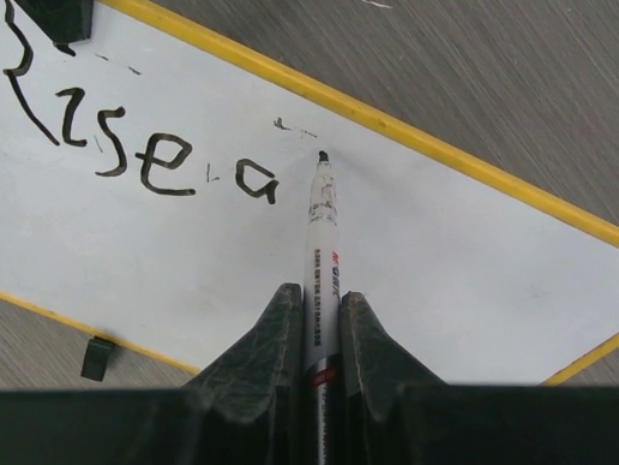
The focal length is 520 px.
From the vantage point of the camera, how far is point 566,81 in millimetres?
384

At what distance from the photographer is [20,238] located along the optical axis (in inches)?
10.26

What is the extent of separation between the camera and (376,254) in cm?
21.3

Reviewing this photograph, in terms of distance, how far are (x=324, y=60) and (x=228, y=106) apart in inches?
7.77

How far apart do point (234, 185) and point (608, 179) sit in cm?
31.6

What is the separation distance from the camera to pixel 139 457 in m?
0.033

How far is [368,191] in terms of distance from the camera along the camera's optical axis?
0.193 meters

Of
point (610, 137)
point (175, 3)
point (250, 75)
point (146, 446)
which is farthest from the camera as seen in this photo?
point (610, 137)

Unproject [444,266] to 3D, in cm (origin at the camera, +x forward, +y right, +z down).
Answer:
(21.0, 5.5, 1.4)

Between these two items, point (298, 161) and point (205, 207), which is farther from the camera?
point (205, 207)

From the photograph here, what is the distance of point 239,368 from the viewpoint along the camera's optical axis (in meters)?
0.090

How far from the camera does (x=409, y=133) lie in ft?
0.566

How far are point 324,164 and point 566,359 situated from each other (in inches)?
5.95

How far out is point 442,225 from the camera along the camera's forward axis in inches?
7.70

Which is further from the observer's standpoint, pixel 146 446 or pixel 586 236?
pixel 586 236

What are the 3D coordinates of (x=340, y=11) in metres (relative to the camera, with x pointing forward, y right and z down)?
(0.362, 0.022, -0.154)

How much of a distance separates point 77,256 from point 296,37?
0.204 metres

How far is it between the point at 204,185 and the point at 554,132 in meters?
0.290

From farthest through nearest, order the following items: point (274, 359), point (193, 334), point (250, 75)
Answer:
point (193, 334) → point (250, 75) → point (274, 359)

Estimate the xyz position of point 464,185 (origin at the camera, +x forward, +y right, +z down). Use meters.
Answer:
(0.181, 0.055, -0.017)

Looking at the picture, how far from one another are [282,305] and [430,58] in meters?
0.296

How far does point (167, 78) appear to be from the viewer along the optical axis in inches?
7.04

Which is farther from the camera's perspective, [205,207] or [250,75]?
[205,207]
